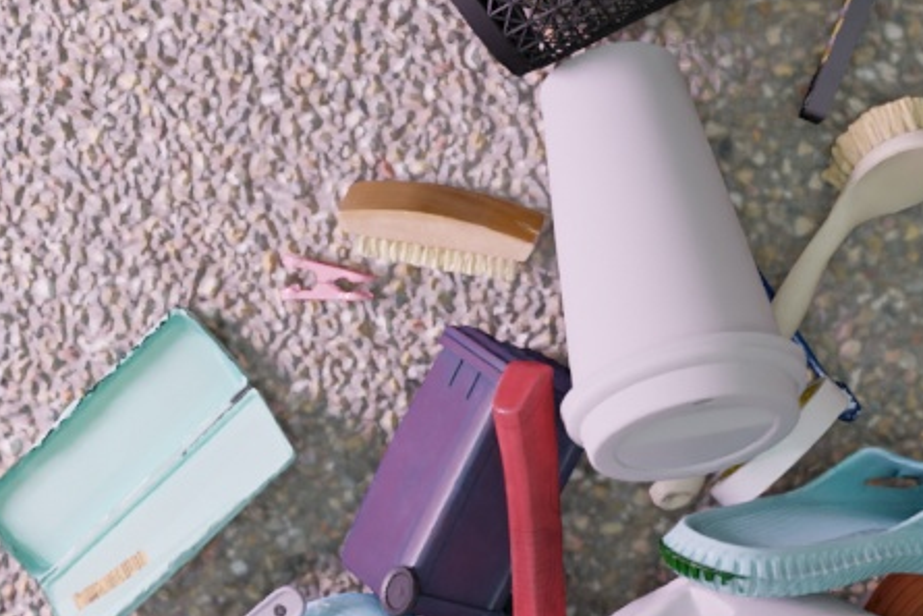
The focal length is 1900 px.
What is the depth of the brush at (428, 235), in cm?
110.8
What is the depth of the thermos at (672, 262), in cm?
103.4
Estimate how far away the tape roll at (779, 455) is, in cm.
108.3
